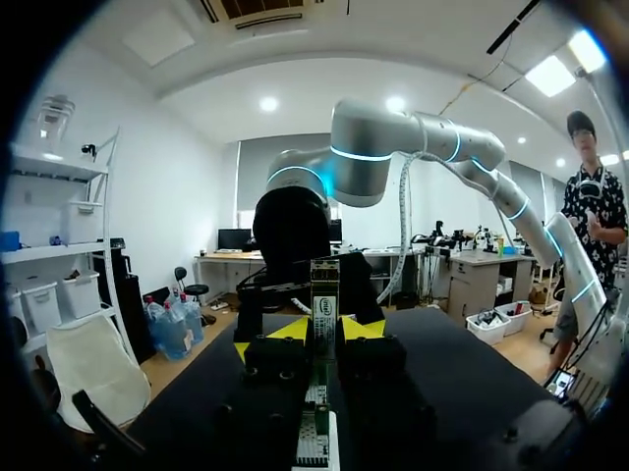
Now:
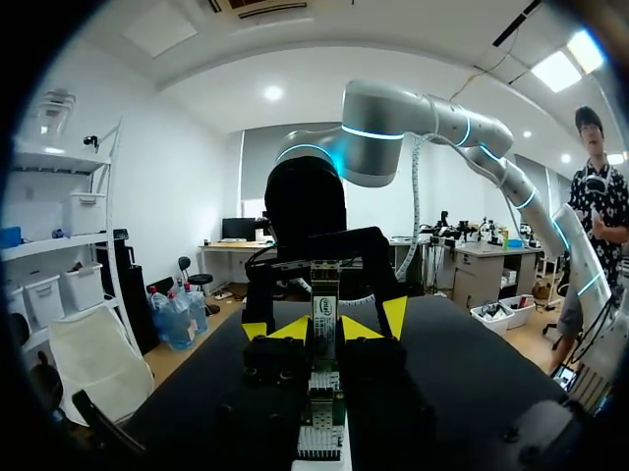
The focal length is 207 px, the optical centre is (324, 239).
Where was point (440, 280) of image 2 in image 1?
[436, 289]
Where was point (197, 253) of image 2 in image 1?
[193, 264]
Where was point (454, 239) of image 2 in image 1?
[449, 249]
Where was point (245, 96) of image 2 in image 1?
[241, 107]
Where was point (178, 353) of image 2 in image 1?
[174, 363]
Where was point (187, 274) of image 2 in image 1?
[183, 284]
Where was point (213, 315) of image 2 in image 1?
[209, 325]
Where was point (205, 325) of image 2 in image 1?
[202, 335]
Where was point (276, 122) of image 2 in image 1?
[272, 133]
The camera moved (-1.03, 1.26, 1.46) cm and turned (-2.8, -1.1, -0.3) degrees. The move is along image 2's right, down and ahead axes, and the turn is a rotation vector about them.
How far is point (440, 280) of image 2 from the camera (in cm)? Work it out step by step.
In image 1: (436, 289)
Lens distortion: too large to triangulate
Estimated depth ≈ 217.8 cm
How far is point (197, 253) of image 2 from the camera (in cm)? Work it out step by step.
In image 1: (193, 264)
Lens distortion: too large to triangulate
Estimated depth ≈ 241.1 cm
